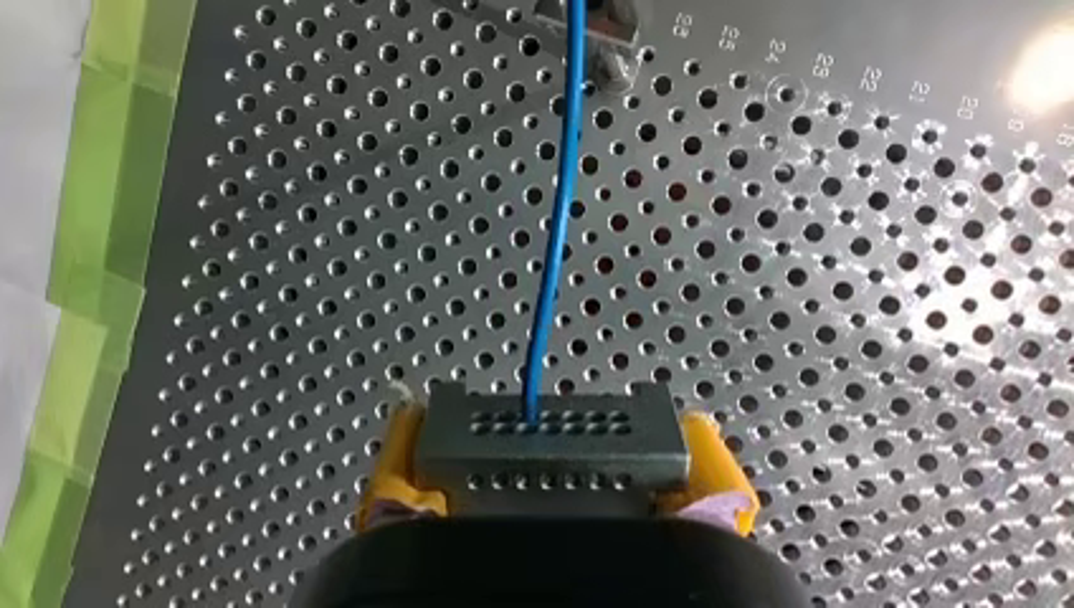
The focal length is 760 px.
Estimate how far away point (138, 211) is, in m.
0.371
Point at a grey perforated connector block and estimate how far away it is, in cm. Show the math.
Location: (586, 462)
Opposite edges: (416, 449), (685, 449)
Size in pixels = 685 − 416 = 269 px
Real size ≈ 4.1 cm
Depth = focal length × real size ÷ size in pixels = 760 × 4.1 ÷ 269 = 11.6 cm
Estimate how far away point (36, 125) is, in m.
0.371
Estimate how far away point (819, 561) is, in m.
0.349
